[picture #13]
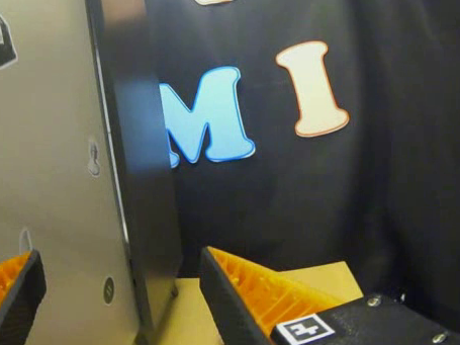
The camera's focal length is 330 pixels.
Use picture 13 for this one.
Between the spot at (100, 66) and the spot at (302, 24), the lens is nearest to the spot at (100, 66).
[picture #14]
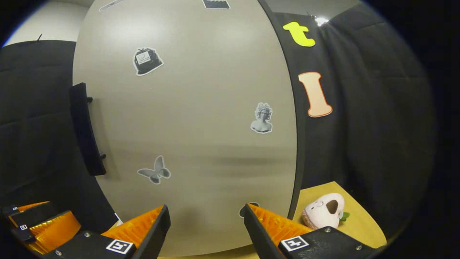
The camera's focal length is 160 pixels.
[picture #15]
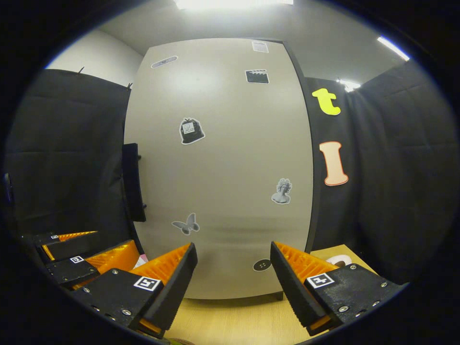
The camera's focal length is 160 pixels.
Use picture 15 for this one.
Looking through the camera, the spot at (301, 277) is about 71 millimetres away.
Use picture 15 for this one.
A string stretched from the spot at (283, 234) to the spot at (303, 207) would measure 70 millimetres.
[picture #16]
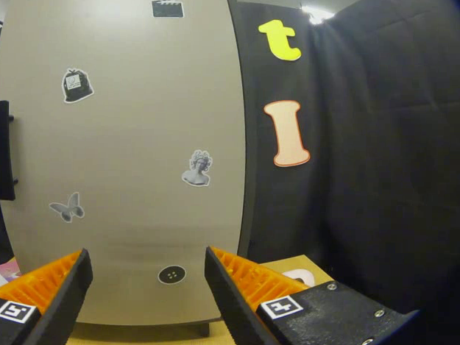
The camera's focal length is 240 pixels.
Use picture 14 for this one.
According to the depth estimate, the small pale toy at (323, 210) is 372 millimetres from the camera.
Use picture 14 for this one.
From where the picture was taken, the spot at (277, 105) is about 225 millimetres away.
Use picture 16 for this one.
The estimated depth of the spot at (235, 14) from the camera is 270 millimetres.
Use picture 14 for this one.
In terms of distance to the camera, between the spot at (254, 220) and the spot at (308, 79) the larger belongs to the spot at (308, 79).
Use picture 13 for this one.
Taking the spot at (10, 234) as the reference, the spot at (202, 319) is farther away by 465 millimetres.
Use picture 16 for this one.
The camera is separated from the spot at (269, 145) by 866 millimetres.
